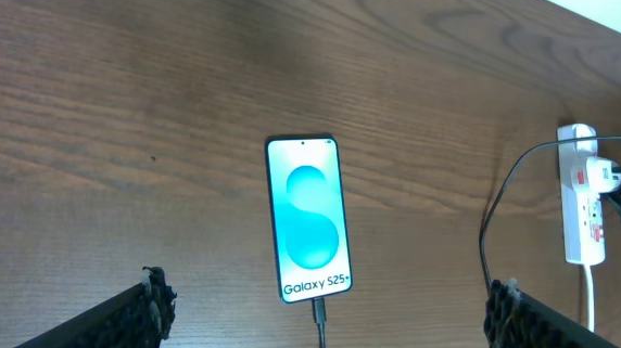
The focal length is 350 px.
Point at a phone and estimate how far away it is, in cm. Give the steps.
Position in the image: (303, 172)
Endpoints: (299, 136), (317, 297)
Apparent size = sqrt((317 - 299)**2 + (297 - 136)**2) = 162 px
Actual size ~ 15.8 cm
Distance = focal length * actual size / apparent size = 350 * 15.8 / 162 = 34.1 cm
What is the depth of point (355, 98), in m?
0.393
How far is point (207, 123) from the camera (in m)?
0.326
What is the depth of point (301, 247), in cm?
33.8
